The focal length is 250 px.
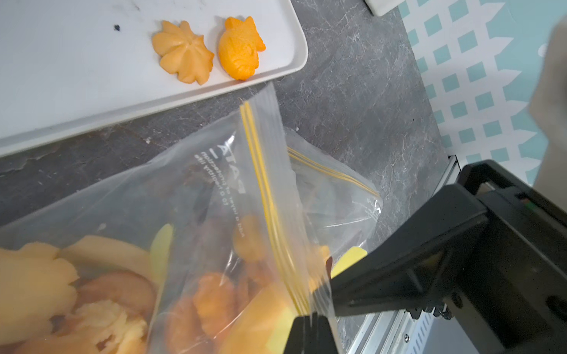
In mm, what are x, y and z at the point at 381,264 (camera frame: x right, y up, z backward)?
(40, -33, -97)

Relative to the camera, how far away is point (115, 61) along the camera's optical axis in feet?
0.578

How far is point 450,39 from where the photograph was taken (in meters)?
0.507

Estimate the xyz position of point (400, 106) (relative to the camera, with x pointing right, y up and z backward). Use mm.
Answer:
(209, 116, -439)

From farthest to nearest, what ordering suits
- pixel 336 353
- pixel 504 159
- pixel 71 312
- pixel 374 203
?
pixel 504 159 > pixel 374 203 > pixel 71 312 > pixel 336 353

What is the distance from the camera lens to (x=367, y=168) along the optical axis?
338 mm

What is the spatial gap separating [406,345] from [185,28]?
1.346ft

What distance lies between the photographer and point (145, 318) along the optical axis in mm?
132

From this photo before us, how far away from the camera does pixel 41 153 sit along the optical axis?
0.489ft

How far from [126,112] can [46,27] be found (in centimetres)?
5.3

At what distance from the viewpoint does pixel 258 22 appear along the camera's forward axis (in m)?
0.260

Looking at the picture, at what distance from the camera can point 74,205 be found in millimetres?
152

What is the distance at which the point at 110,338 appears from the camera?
0.117 metres

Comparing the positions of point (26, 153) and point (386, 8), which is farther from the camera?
point (386, 8)

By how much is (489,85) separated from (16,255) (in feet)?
2.230

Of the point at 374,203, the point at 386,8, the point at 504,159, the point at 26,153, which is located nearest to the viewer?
the point at 26,153

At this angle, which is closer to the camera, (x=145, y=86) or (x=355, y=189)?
(x=145, y=86)

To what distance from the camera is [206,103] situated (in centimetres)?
21.3

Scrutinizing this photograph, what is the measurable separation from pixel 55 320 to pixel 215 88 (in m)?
0.166

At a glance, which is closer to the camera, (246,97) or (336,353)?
(336,353)

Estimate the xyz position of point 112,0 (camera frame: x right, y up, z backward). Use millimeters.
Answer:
(-110, 107, -183)

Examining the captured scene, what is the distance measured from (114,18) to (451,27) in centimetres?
58.3

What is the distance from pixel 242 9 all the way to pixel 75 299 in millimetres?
243
